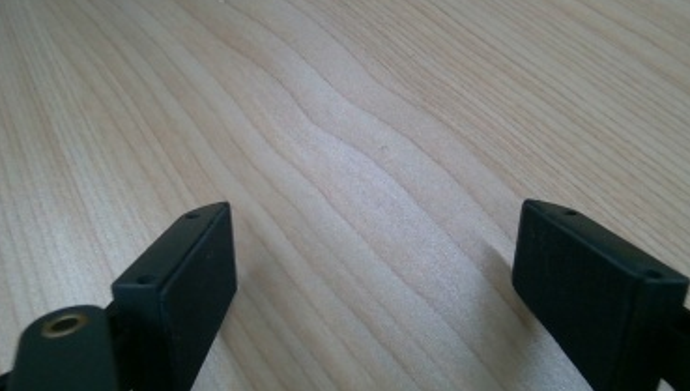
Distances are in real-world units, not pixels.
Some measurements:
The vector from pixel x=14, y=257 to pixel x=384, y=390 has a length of 101 millimeters.
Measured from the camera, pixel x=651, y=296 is 60 millimeters away.
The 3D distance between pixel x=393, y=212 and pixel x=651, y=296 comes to 63 millimeters.
